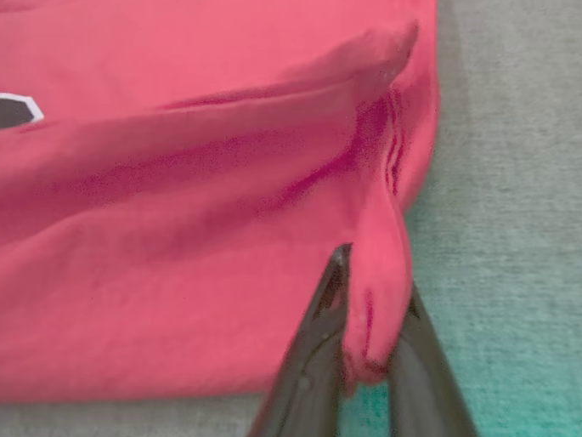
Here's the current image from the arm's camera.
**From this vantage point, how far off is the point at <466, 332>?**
9.1 cm

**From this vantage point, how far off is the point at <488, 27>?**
15.2 cm

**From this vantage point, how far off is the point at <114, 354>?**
10.0 cm

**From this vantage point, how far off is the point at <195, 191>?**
11.1 cm

